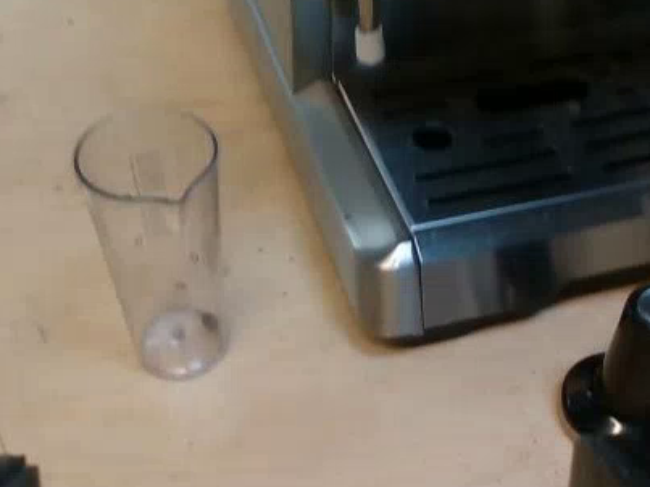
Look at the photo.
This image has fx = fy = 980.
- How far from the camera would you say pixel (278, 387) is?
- 41.4 centimeters
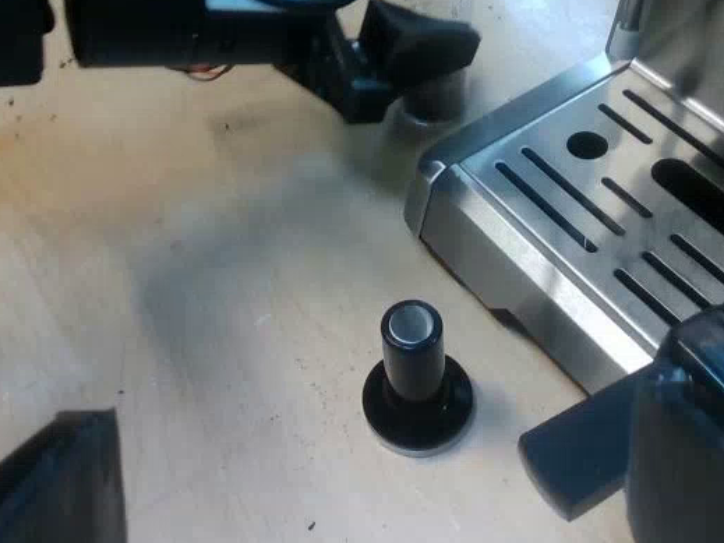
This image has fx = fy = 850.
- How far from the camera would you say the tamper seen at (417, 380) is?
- 35.1 centimeters
